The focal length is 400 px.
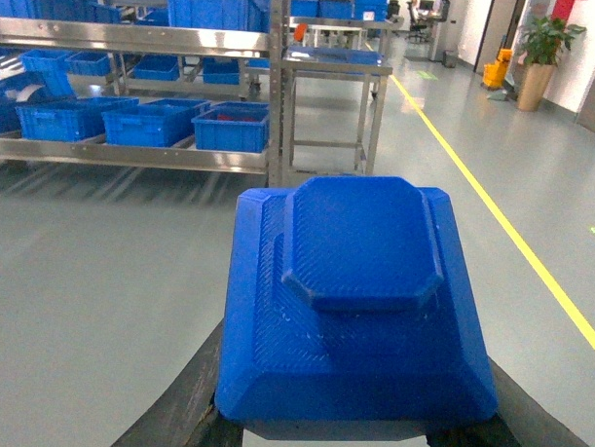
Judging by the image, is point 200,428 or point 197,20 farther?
point 197,20

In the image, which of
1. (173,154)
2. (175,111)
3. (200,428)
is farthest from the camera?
(175,111)

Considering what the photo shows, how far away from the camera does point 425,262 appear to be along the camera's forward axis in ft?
0.204

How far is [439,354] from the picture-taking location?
6.2cm

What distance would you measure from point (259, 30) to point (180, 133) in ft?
2.263

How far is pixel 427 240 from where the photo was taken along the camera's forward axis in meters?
0.065

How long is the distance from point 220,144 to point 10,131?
3.767 ft

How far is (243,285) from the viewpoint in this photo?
0.223ft

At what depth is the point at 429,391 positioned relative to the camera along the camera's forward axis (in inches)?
2.45

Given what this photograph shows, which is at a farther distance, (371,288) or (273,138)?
(273,138)

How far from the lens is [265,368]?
0.200 feet

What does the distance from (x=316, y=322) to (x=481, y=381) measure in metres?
0.029

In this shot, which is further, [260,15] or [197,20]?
[260,15]

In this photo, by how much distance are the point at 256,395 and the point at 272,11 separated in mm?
1932

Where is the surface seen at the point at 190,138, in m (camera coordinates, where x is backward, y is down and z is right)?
(-2.150, -0.459, -0.580)

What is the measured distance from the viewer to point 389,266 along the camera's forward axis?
62mm

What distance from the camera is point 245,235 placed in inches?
2.88

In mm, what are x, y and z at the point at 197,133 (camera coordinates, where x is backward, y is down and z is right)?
(-1957, -442, -494)

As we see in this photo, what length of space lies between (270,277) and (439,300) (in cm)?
3.0

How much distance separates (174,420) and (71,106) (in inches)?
105.99

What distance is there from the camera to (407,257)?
63 millimetres

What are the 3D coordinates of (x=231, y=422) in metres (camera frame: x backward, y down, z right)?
(-0.064, 0.033, -0.011)

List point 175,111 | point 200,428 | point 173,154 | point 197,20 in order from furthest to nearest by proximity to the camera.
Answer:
point 175,111
point 173,154
point 197,20
point 200,428
